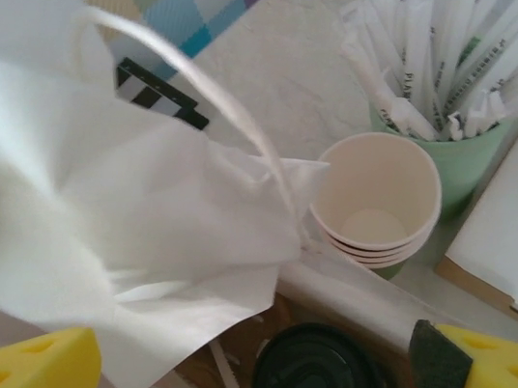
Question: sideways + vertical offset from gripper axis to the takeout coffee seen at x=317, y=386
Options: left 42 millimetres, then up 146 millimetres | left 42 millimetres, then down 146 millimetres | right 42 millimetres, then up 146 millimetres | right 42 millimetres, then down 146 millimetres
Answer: right 42 millimetres, then down 146 millimetres

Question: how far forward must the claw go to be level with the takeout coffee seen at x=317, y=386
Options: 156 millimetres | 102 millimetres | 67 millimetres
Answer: 102 millimetres

